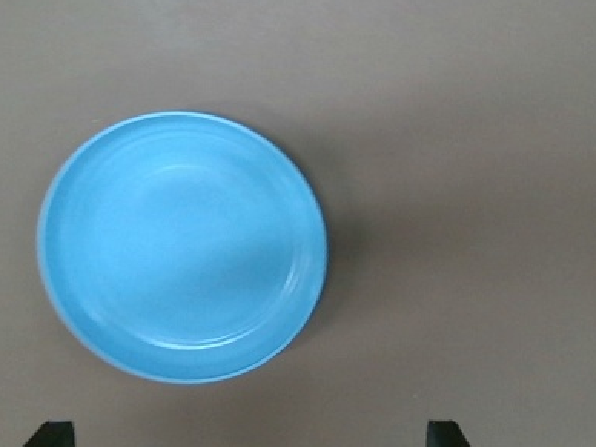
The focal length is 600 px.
The point at (243,131) appears at a camera distance of 389 mm.
The point at (309,92) lies at roughly 408 mm from the camera.
From the lens, the point at (546,168) is about 427 mm away.
Seen from the camera, the point at (62,22) lies at a depth of 391 mm.
